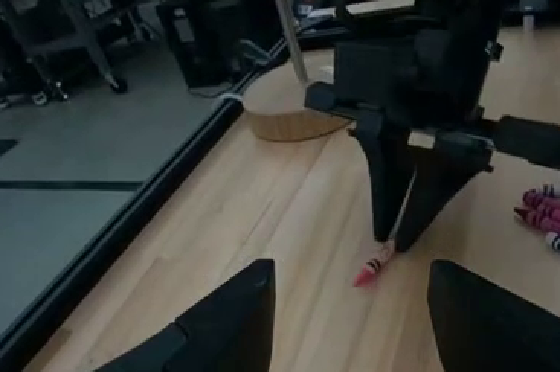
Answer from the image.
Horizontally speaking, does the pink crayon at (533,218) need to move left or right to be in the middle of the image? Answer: left
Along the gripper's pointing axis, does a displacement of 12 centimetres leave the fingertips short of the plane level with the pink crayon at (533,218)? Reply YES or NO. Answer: YES
